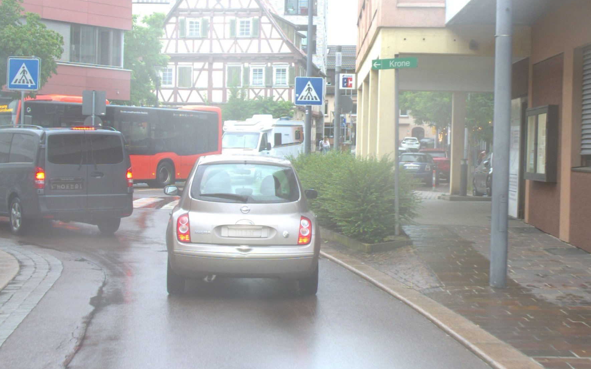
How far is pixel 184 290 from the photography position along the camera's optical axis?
11.8 metres

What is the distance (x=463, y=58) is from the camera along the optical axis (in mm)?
21208

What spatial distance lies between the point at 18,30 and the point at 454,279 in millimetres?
19011

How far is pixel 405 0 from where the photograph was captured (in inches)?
793

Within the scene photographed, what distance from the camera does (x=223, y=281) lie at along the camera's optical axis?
1190 cm

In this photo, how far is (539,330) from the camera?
982 centimetres

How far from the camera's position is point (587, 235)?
16.4 meters

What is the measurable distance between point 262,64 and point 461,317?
5976cm

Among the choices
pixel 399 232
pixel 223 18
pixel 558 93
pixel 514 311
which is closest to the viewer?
pixel 514 311

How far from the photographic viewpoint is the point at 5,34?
29.9 meters

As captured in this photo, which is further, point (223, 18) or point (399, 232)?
point (223, 18)

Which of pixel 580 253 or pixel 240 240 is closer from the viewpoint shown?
pixel 240 240

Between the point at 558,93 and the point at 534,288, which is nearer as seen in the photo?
the point at 534,288

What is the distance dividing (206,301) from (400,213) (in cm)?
573

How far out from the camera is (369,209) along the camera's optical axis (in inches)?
669

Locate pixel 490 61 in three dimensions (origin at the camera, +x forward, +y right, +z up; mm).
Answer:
(21633, 3696, 2320)

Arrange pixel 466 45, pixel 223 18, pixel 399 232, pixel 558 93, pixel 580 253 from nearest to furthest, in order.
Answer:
pixel 580 253, pixel 399 232, pixel 558 93, pixel 466 45, pixel 223 18

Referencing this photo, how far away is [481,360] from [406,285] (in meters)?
4.43

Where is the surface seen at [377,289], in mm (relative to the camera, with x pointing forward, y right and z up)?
(13278, 954, -1209)

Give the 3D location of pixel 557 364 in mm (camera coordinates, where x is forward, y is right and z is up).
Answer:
(8394, 1916, -1309)

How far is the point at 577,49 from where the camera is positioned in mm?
17301

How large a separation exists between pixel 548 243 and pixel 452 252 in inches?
83.8

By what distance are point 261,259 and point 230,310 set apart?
1.98 feet
